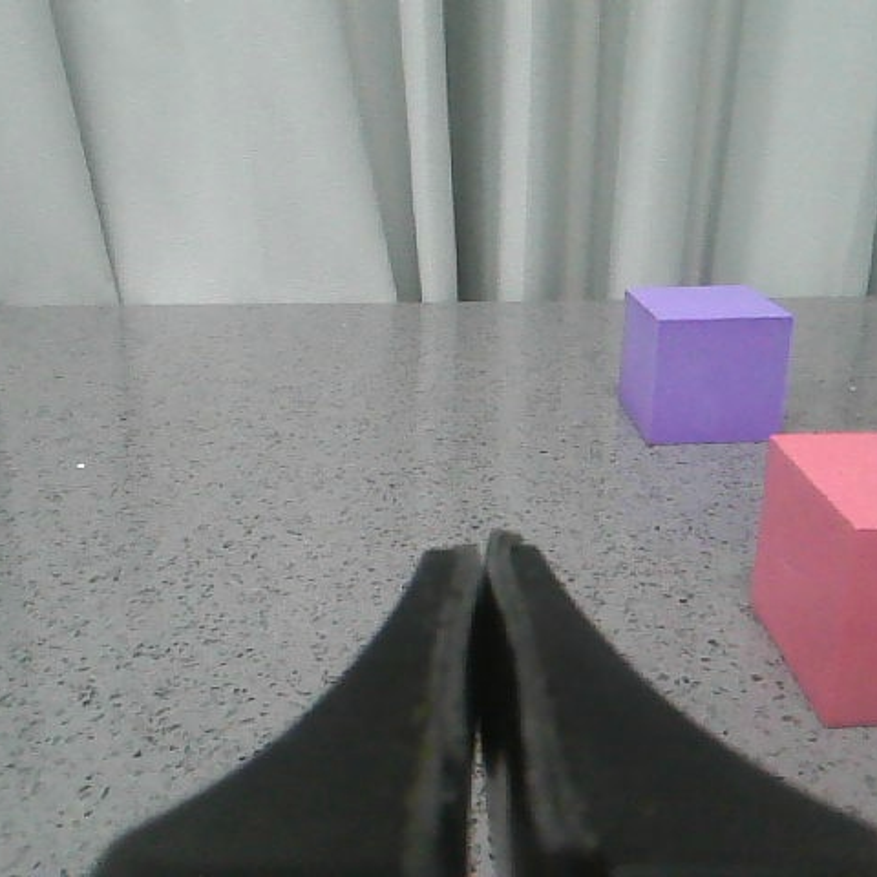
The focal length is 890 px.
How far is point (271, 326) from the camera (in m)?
0.597
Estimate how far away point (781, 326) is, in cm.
39.4
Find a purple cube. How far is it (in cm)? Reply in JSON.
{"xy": [706, 348], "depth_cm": 39.5}
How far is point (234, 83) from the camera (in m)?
0.605
